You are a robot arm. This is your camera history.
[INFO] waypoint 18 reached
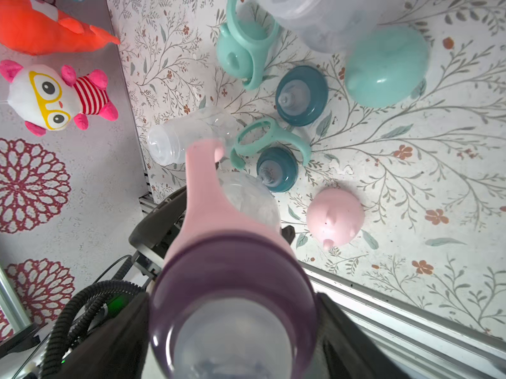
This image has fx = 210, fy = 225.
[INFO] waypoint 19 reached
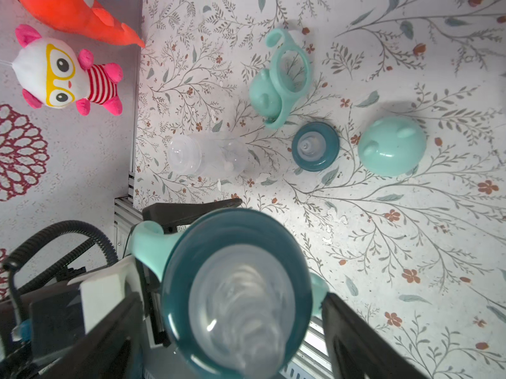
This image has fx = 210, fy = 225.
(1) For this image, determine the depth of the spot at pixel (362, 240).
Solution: About 317 millimetres.
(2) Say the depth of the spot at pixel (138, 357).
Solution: About 82 millimetres.
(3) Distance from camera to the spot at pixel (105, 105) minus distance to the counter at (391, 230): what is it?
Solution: About 186 millimetres.
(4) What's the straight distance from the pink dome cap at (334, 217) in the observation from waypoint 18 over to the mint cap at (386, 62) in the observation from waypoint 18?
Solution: About 152 millimetres.
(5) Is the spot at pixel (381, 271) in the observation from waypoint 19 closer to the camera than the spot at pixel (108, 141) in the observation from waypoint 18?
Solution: Yes.
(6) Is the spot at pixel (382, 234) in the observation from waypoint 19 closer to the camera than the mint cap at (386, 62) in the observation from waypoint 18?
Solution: No.
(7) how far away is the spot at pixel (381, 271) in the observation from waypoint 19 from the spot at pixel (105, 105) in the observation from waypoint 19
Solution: About 638 millimetres.
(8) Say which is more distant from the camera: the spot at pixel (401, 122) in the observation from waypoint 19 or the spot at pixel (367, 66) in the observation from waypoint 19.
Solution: The spot at pixel (367, 66) in the observation from waypoint 19.
